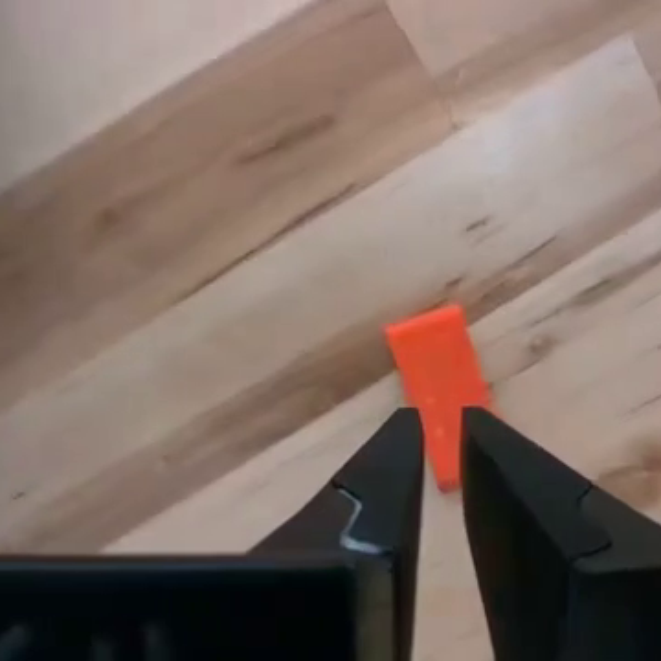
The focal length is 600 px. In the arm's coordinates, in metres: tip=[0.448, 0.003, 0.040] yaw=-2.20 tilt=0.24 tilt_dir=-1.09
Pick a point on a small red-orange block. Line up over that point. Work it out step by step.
Small red-orange block: pixel (436, 375)
Spot straight below the gripper: (415, 382)
Gap right in the image ≈ 0.005 m
Gap up in the image ≈ 0.001 m
Image right, in the arm's axes = (cos(yaw), sin(yaw)) = (cos(-2.20), sin(-2.20)) = (-0.589, -0.808)
Image up, in the arm's axes = (-sin(yaw), cos(yaw)) = (0.808, -0.589)
Move = gap right · image right + gap up · image up = 0.005 · (-0.589, -0.808) + 0.001 · (0.808, -0.589) = (-0.002, -0.005) m
Goal = tip + move = (0.448, 0.003) + (-0.002, -0.005) = (0.446, -0.002) m
Length of the move = √((-0.002)² + (-0.005)²) = 0.005 m
Already lined up (within 0.02 m)? 0.005 < 0.02, so yes
